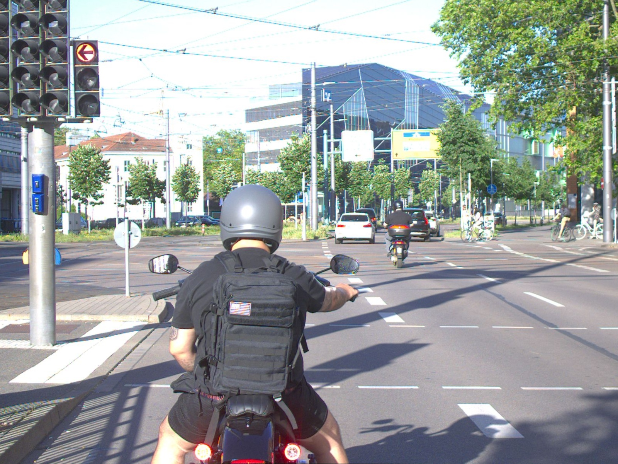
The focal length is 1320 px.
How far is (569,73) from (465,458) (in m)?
58.6

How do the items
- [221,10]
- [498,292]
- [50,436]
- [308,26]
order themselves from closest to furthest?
[50,436] → [498,292] → [221,10] → [308,26]

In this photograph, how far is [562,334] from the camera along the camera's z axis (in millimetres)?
16519

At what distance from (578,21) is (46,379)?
53.5m

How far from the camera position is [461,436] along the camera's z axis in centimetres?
899

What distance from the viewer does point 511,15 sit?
207 ft

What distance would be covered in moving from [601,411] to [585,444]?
4.61 ft

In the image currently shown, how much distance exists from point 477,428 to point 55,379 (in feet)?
13.2

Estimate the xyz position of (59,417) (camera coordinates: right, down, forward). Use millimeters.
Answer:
(-1699, 1252, 8991)

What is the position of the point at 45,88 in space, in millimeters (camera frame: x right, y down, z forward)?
(-2744, -1481, 13733)

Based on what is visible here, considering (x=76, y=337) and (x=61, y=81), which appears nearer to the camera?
(x=61, y=81)

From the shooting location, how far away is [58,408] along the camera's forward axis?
9.29 metres

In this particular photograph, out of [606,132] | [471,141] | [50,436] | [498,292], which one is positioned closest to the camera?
[50,436]

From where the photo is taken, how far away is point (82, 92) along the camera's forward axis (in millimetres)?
13705

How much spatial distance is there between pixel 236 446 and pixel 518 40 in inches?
2416

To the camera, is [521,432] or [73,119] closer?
[521,432]

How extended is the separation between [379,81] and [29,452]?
3621 cm

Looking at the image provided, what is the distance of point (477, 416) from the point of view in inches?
389

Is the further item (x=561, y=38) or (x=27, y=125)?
(x=561, y=38)

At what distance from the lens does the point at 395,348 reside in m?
14.5

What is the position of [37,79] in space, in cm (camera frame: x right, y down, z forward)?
(-280, -156, 1359)

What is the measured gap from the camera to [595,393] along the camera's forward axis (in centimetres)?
1128

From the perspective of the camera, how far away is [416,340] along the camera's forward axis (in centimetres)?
1546
